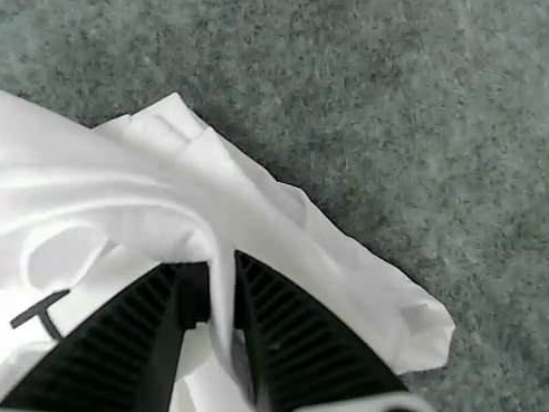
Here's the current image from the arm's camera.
In the actual world, the surface at (209, 104) is how far from the surface at (440, 141) (cm)? Leave out the unit.
Answer:
8.6
Which is the far one, the surface at (177, 283) or the surface at (192, 105)?
Answer:
surface at (192, 105)
Find the distance between the surface at (209, 104) and the camera. Report lengths in cm. Leave out the unit.
Answer:
18.0
